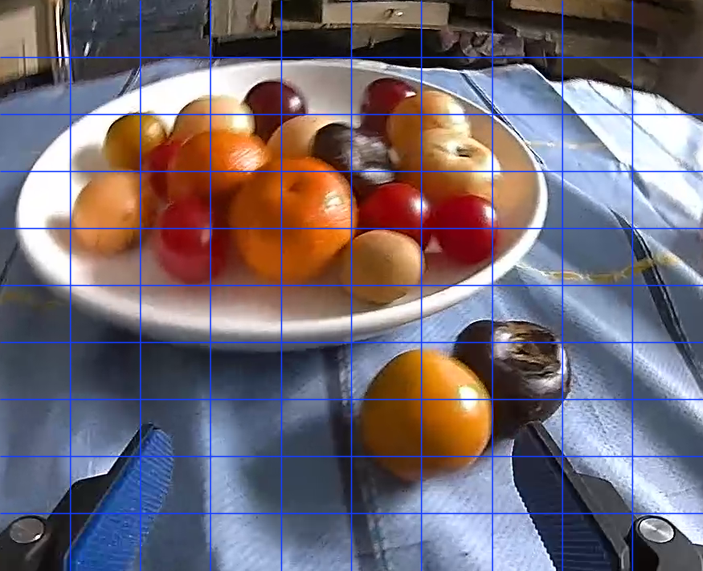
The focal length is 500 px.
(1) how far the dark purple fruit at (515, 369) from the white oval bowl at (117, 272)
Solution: 158mm
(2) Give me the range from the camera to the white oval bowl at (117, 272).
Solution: 190mm
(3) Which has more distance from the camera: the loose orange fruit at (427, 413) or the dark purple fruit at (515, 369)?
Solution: the dark purple fruit
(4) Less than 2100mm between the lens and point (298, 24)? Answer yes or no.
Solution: yes
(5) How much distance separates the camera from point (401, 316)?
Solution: 146mm
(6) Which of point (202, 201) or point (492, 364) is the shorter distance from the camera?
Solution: point (492, 364)
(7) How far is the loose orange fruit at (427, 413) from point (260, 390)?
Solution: 63mm
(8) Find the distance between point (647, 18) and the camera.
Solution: 1153mm
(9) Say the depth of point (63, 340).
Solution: 172mm
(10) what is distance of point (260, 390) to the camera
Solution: 164mm
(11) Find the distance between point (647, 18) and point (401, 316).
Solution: 1581mm
